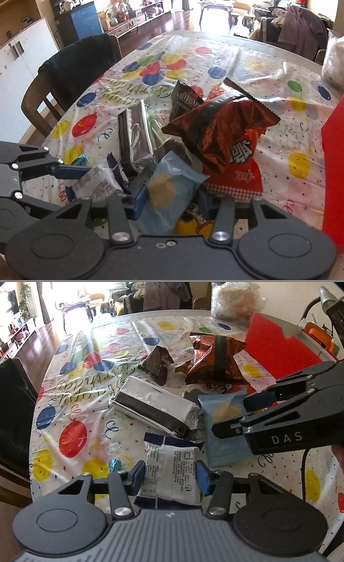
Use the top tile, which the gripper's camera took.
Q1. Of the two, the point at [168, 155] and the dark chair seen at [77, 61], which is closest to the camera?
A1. The point at [168, 155] is closer.

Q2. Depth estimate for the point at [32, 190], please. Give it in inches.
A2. It's roughly 8 in from the lens.

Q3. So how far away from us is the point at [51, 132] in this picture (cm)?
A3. Roughly 27 cm.

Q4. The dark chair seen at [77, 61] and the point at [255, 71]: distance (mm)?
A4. They're about 555 mm apart.

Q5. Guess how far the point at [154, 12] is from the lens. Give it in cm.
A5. Maybe 280 cm.

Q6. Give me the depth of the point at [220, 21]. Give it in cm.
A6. Around 288 cm.

